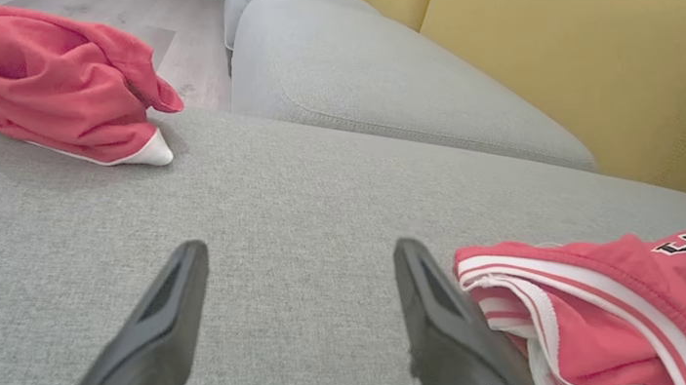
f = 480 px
(1) Estimate the true distance between the spot at pixel (239, 204) and the spot at pixel (244, 27).
Solution: 1.154 m
(2) Quick one: depth of the spot at pixel (239, 204)?
Solution: 0.287 m
(3) Range to the spot at pixel (103, 139)?
Solution: 0.273 m
(4) What's the depth to the spot at pixel (677, 169)?
Solution: 0.787 m
(5) How far back from the lens is the spot at pixel (270, 242)?
Solution: 0.262 m
